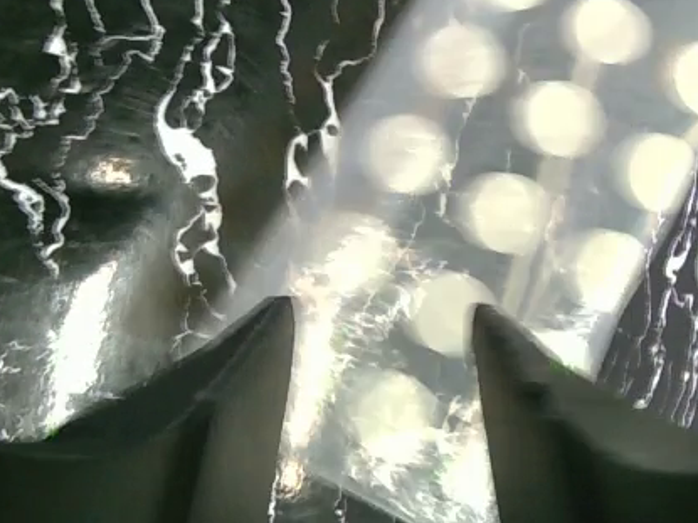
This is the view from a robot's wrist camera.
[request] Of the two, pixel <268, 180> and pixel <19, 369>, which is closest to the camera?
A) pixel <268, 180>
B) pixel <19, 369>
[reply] B)
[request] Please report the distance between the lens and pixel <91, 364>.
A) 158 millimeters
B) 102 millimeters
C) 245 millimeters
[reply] C)
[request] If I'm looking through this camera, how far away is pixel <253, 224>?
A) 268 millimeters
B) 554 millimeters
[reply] A)
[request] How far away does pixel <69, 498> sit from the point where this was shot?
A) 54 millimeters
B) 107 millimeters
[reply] A)
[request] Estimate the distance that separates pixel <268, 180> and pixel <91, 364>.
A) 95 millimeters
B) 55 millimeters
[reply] A)
